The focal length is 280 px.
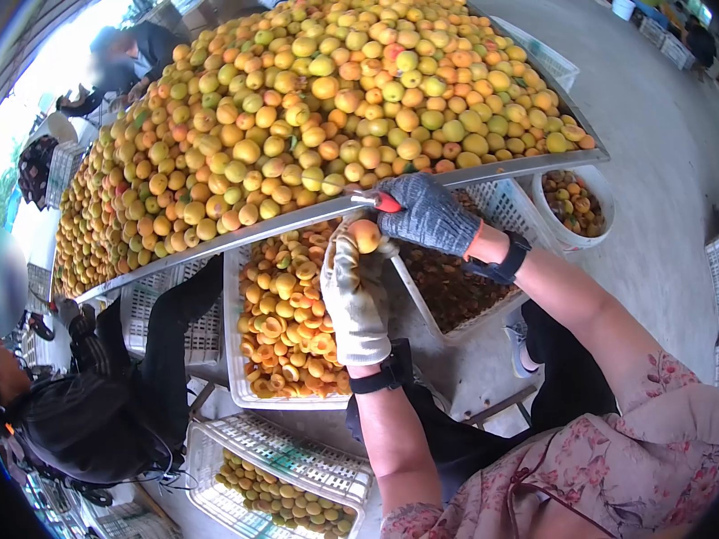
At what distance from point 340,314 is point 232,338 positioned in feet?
1.530

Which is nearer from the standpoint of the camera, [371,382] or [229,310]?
[371,382]

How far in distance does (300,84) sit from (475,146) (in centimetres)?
35.2

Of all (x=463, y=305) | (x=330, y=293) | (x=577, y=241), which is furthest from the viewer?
(x=463, y=305)

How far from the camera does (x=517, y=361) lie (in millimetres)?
638

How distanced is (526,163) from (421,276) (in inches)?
17.62

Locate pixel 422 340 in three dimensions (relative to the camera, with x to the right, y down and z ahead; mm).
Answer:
(183, 213, 785)

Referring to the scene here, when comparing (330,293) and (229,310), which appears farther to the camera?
(229,310)

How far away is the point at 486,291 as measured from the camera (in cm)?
68.9

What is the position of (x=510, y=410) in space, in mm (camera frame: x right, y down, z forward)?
(433, 418, 638)

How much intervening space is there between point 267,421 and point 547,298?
0.885m

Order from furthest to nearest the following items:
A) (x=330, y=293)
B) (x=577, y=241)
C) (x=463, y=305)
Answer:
(x=463, y=305), (x=577, y=241), (x=330, y=293)

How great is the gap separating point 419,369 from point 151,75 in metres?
1.739

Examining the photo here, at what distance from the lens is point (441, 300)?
739 mm

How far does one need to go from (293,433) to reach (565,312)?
0.824m

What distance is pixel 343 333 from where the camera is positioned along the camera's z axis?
290 mm

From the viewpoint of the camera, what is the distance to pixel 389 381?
0.985 ft

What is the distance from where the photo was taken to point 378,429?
0.288m

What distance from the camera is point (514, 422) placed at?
0.636 m

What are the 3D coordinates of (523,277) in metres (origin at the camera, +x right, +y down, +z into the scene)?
(0.175, 0.010, 0.259)

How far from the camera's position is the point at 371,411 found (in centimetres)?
29.5

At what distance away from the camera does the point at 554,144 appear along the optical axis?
368 millimetres
